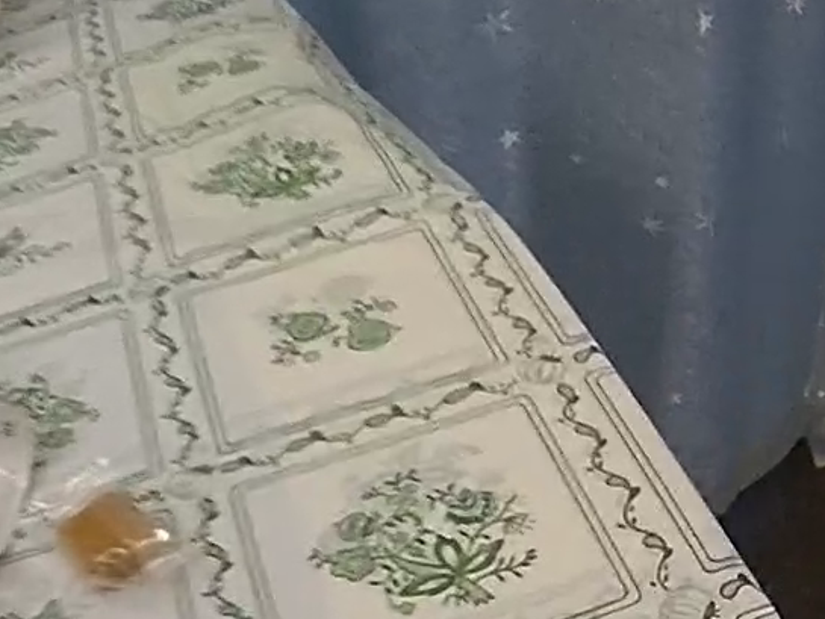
Operator: Would the right arm have the shorter reach to the caramel, if arms stood at the photo's left and right edges?
Robot: no
Operator: Would turning the camera right swing it toward or away from the caramel?
Robot: away from
